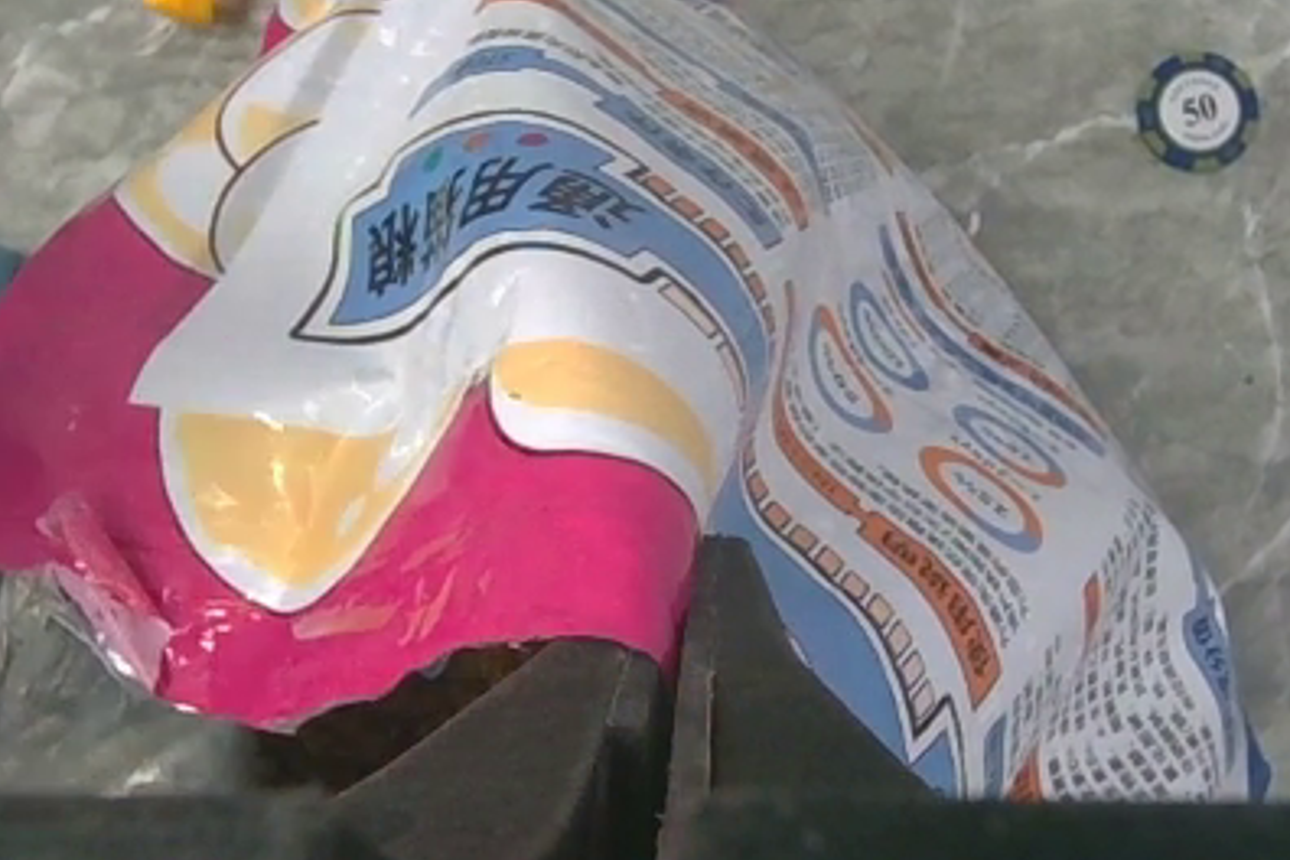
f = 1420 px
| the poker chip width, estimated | 3.8 cm |
